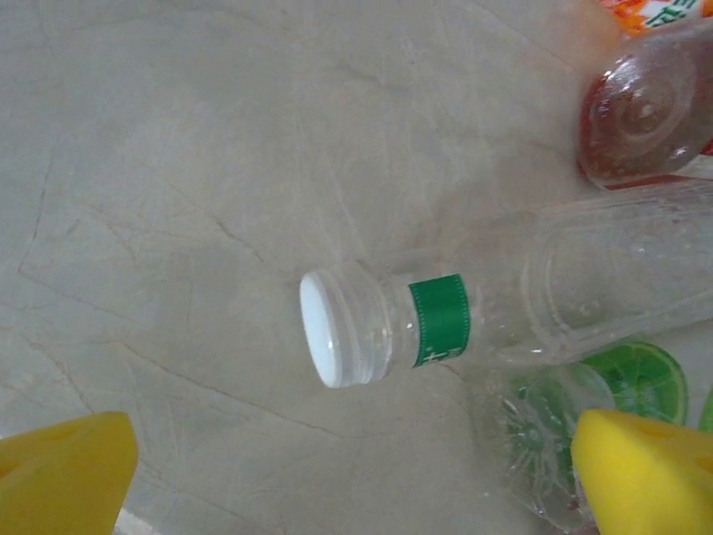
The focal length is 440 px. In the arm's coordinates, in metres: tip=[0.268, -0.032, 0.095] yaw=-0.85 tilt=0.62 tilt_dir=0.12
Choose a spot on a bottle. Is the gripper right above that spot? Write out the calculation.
Bottle: pixel (647, 106)
Going straight down, the gripper lands at: (275, 370)
Gap right in the image ~ 0.145 m
Gap up in the image ~ 0.106 m
Image right, in the arm's axes = (cos(yaw), sin(yaw)) = (cos(-0.85), sin(-0.85)) = (0.660, -0.751)
Image up, in the arm's axes = (-sin(yaw), cos(yaw)) = (0.751, 0.660)
Move = gap right * image right + gap up * image up = 0.145 * (0.660, -0.751) + 0.106 * (0.751, 0.660) = (0.175, -0.039) m
New position = tip + move = (0.268, -0.032) + (0.175, -0.039) = (0.443, -0.071) m
Distance to move = sqrt(0.175**2 + (-0.039)**2) = 0.179 m
Lined up (within 0.02 m)? 0.179 >= 0.02, so no
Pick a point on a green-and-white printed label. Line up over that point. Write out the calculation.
Green-and-white printed label: pixel (439, 298)
Going straight down, the gripper lands at: (275, 370)
Gap right in the image ~ 0.041 m
Gap up in the image ~ 0.027 m
Image right, in the arm's axes = (cos(yaw), sin(yaw)) = (cos(-0.85), sin(-0.85)) = (0.660, -0.751)
Image up, in the arm's axes = (-sin(yaw), cos(yaw)) = (0.751, 0.660)
Move = gap right * image right + gap up * image up = 0.041 * (0.660, -0.751) + 0.027 * (0.751, 0.660) = (0.047, -0.013) m
New position = tip + move = (0.268, -0.032) + (0.047, -0.013) = (0.315, -0.045) m
Distance to move = sqrt(0.047**2 + (-0.013)**2) = 0.049 m
Already lined up (within 0.02 m)? 0.049 >= 0.02, so no
